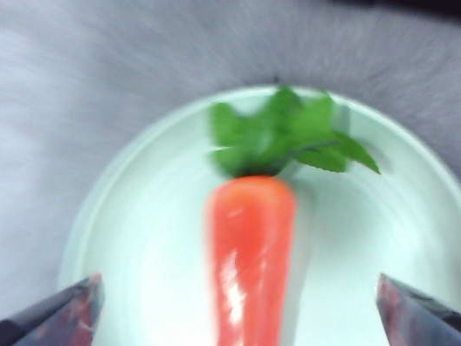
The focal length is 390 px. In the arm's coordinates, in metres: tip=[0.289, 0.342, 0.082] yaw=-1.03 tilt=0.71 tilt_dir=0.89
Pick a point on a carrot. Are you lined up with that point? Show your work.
Carrot: at (251, 261)
Spot straight below the gripper: (279, 298)
Error right in the image ≈ -0.006 m
Error up in the image ≈ 0.013 m
Image right, in the arm's axes = (cos(yaw), sin(yaw)) = (cos(-1.03), sin(-1.03)) = (0.515, -0.857)
Image up, in the arm's axes = (-sin(yaw), cos(yaw)) = (0.857, 0.515)
Move = error right · image right + error up · image up = -0.006 · (0.515, -0.857) + 0.013 · (0.857, 0.515) = (0.008, 0.012) m
New position = tip + move = (0.289, 0.342) + (0.008, 0.012) = (0.297, 0.354) m
Length of the move = √(0.008² + 0.012²) = 0.014 m
Lined up (within 0.02 m)? 0.014 < 0.02, so yes
